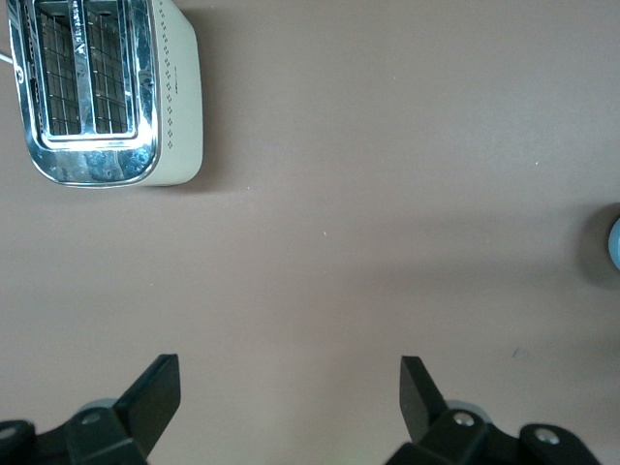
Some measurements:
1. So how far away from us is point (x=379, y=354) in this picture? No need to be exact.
62 centimetres
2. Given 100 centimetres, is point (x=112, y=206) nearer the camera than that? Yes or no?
yes
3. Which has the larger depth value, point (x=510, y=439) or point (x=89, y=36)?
point (x=89, y=36)
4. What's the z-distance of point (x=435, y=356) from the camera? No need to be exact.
62 centimetres
